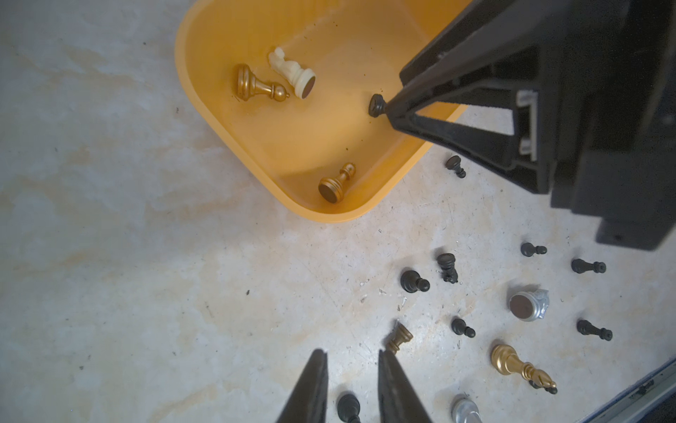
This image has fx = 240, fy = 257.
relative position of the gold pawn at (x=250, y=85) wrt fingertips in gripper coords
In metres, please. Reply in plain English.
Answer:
Travel 0.077 metres left, 0.092 metres up and 0.160 metres forward.
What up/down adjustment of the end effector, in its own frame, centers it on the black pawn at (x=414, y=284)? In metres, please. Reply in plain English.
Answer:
For the arm to point straight at the black pawn at (x=414, y=284), its up/down shift in the gripper's own frame is 0.065 metres down.
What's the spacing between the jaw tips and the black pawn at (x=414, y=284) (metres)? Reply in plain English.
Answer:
Estimated at 0.147 metres.
